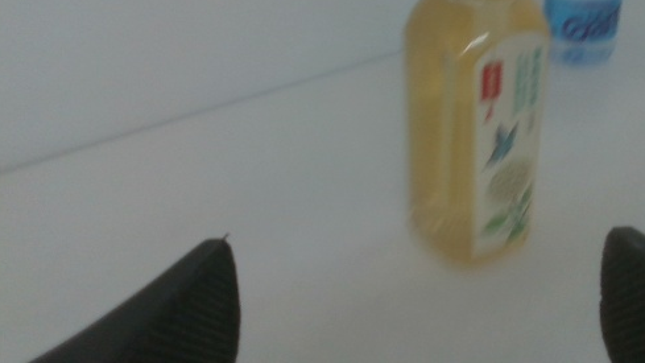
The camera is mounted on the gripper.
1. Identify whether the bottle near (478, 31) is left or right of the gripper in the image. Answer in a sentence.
Measured against the claw, the bottle near (478, 31) lies right.
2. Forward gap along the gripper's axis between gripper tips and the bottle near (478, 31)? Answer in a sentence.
Projected onto the approach axis, the distance from the fingertips to the bottle near (478, 31) comes to 0.154 m.
